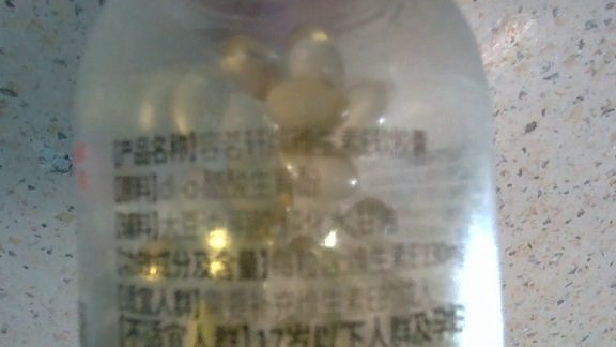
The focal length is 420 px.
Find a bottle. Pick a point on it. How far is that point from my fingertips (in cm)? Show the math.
Where the fingertips would meet: pixel (305, 345), depth ≈ 9.3 cm
Bottle: pixel (289, 256), depth ≈ 5.0 cm
Ahead = object depth − fingertip depth = 5.0 − 9.3 = -4.3 cm
Right of the fingertips ≈ -0.2 cm
Down from the fingertips ≈ -2.7 cm
Distance = √(ahead² + right² + down²) = √((-4.3)² + (-0.2)² + (-2.7)²) = 5.1 cm
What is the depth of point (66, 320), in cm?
14.3
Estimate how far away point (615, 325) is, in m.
0.188
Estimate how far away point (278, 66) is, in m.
0.054
